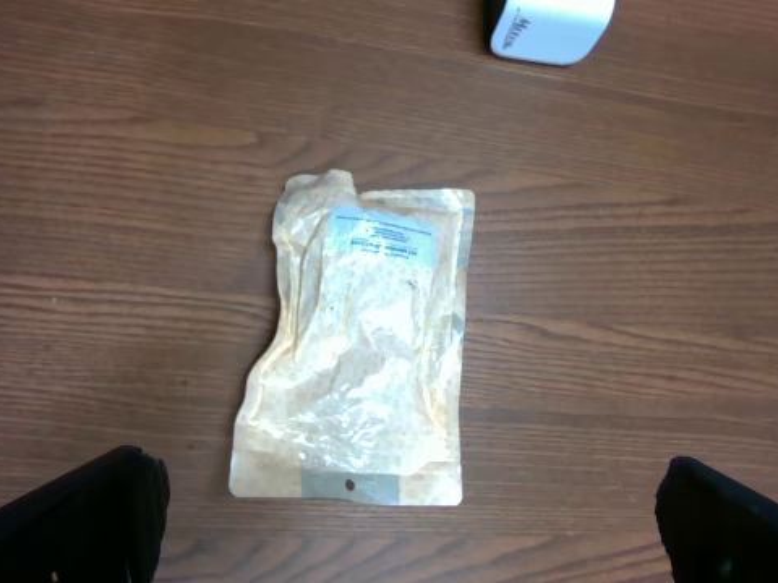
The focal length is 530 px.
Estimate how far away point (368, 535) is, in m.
0.36
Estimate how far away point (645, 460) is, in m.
0.42
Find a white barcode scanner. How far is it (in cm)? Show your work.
Pixel: (547, 31)
Opposite edges: (488, 33), (602, 33)
Size in the image = 602 - 488 = 114 px
Physical size ≈ 9.1 cm
Distance = focal length × physical size / size in the image = 530 × 9.1 / 114 = 42.3 cm
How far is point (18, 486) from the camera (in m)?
0.32
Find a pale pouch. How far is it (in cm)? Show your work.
Pixel: (346, 434)
Opposite edges: (275, 332), (461, 343)
Size in the image = √((461 - 275)² + (343 - 332)²) = 186 px
Physical size ≈ 13.1 cm
Distance = focal length × physical size / size in the image = 530 × 13.1 / 186 = 37.3 cm
